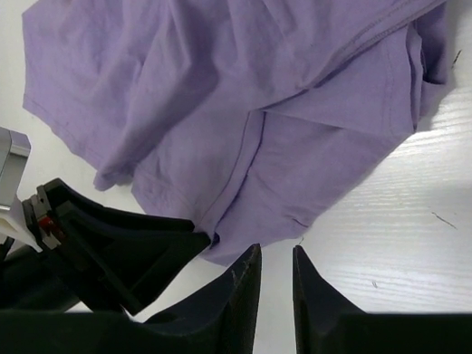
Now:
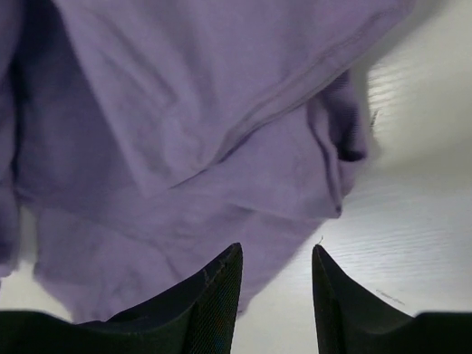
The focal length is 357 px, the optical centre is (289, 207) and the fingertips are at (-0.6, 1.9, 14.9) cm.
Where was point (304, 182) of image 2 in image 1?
[390, 100]
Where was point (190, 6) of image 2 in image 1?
out of view
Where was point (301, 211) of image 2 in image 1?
[382, 127]
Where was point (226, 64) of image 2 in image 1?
out of view
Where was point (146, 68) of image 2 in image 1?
out of view
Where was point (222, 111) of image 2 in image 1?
[332, 38]
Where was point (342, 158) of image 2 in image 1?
[426, 81]
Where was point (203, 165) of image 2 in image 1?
[306, 83]
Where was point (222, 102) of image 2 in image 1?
[334, 30]
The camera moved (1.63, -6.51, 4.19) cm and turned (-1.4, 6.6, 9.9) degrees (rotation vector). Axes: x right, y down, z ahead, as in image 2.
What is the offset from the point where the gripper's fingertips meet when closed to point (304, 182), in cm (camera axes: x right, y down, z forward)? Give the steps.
Match in image 1: (390, 100)
Lens distortion: small
Without the rotation = (390, 100) rotated by (1.4, -6.6, -9.9) degrees = (327, 81)
Disparity in y = 81 - 182 = -101 px
Pixels from centre = 81 - 207 = -126 px
Depth = (focal length · move down - pixels from centre · move ahead) / disparity = (357 · (-6.51) - (-126) · 4.19) / (-101) = (-2324.07 - (-527.94)) / (-101) = -1796.13 / (-101) = 17.8 cm
Right of the camera = (x - centre x) · depth / focal length = (304 - 289) · 17.8 / 357 = 0.7 cm
Down from the camera = (y - centre y) · depth / focal length = (182 - 207) · 17.8 / 357 = -1.2 cm
Offset = (right, down, depth) - fingertips = (0.7, -1.2, 17.8) - (-0.6, 1.9, 14.9) = (1.3, -3.1, 2.9) cm
Would closing now pinch that exact spot? no
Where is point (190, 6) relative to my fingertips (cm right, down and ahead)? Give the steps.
Match in image 1: out of view, so can't triangulate
Depth by eye ≈ 16.2 cm
Right of the camera = (x - centre x) · depth / focal length = (190 - 289) · 16.2 / 357 = -4.5 cm
Down from the camera = (y - centre y) · depth / focal length = (6 - 207) · 16.2 / 357 = -9.1 cm
Offset = (right, down, depth) - fingertips = (-4.5, -9.1, 16.2) - (-0.6, 1.9, 14.9) = (-3.9, -11.0, 1.3) cm
Would closing now pinch that exact spot? no
